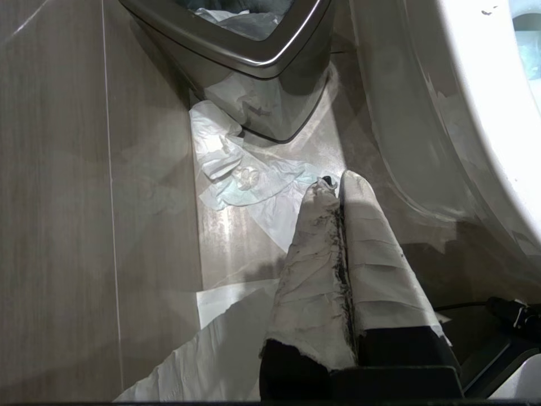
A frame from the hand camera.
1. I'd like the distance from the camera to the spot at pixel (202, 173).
687mm
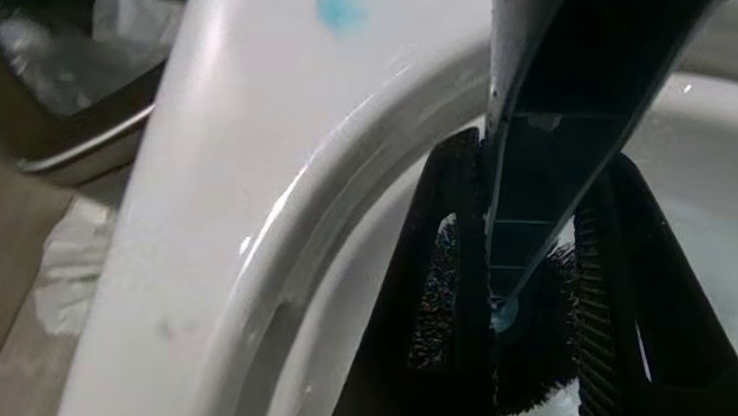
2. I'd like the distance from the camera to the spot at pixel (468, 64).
243mm
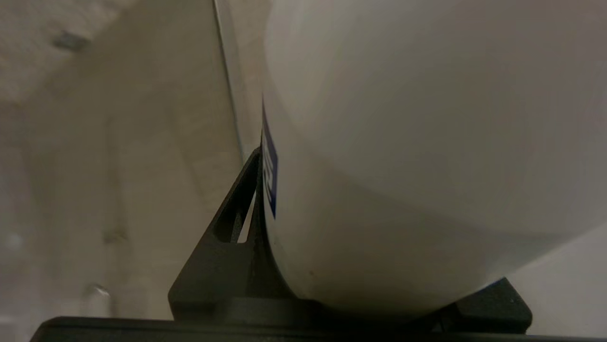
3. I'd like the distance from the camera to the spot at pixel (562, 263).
194mm
